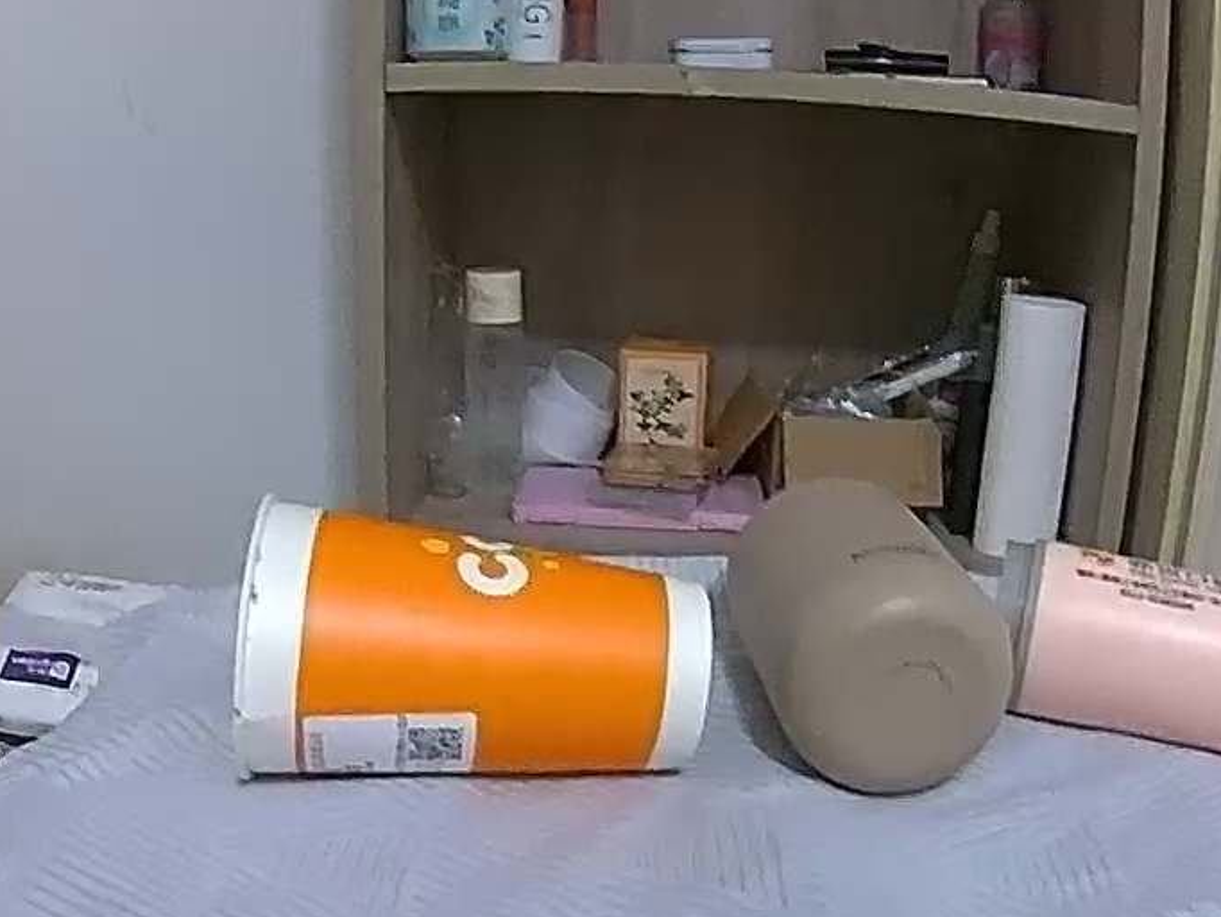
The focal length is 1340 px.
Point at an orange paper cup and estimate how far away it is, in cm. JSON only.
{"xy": [394, 645], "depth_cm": 38.1}
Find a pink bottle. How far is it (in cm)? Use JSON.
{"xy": [1121, 645], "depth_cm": 42.9}
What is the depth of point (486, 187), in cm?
104.9
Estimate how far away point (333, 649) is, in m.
0.377
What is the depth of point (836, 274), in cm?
105.5
